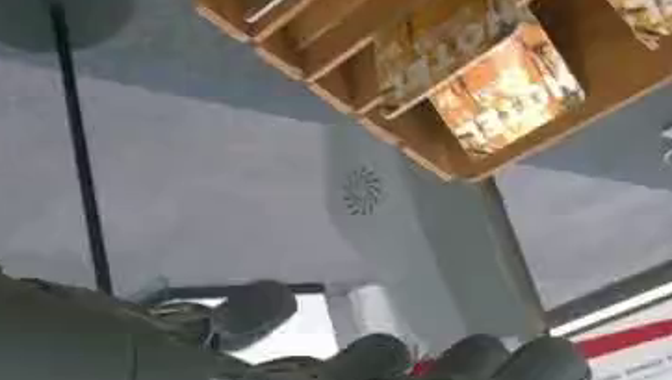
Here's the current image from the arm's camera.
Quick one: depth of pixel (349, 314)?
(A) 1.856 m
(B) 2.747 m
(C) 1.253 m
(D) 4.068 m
D

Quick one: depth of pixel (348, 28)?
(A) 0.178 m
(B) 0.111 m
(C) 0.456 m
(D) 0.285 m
D

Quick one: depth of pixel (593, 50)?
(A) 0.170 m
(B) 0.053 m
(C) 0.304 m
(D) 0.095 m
C

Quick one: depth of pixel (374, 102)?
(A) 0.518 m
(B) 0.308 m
B

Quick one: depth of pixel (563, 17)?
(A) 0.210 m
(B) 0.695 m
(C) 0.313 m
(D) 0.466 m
C

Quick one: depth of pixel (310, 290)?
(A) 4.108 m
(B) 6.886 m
A

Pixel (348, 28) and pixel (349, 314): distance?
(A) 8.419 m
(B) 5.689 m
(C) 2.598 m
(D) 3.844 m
D

